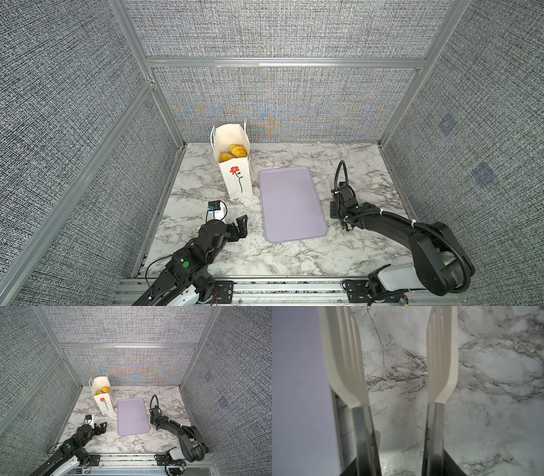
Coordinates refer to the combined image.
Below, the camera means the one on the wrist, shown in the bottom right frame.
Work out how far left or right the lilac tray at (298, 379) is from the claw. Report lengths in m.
The side offset from the fingertips to the lilac tray at (298, 379) works out to 0.128 m left.

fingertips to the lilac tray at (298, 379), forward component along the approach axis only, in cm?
The forward offset of the lilac tray at (298, 379) from the gripper's fingertips along the gripper's axis is 4.9 cm.

